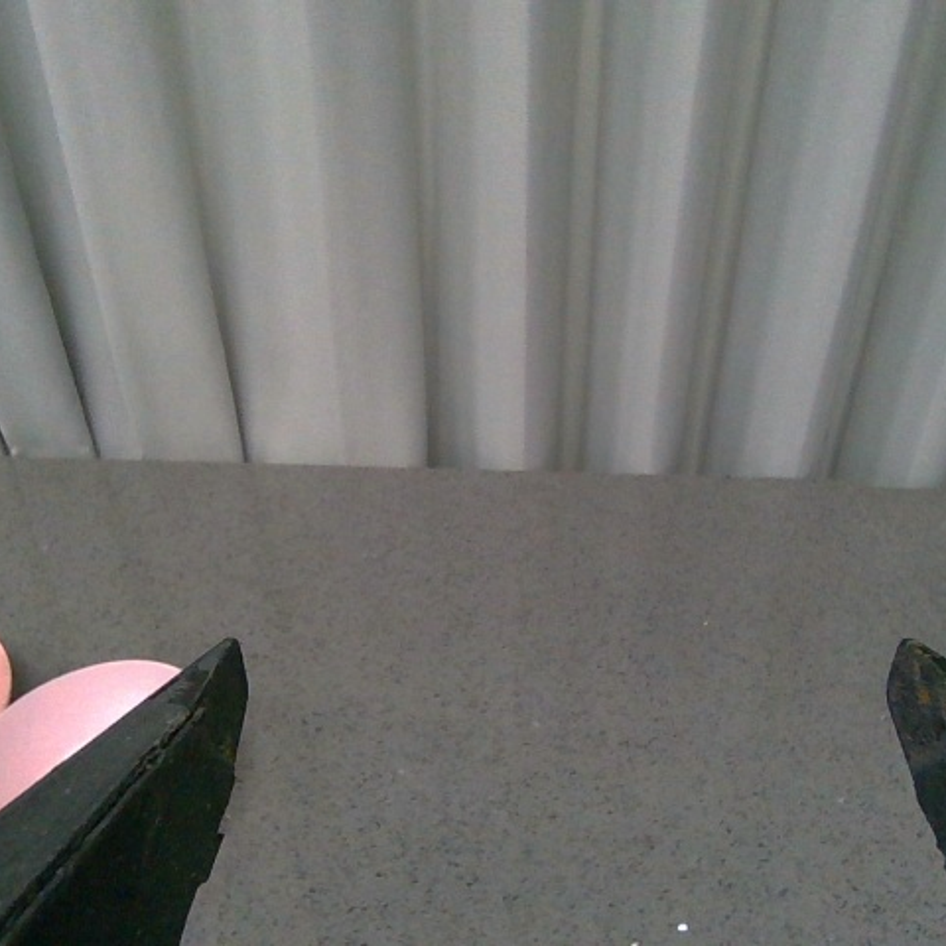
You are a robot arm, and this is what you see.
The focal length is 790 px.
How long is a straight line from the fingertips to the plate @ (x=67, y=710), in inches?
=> 16.9
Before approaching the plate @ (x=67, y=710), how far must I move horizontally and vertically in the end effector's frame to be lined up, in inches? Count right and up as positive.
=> (-9.6, -10.2)
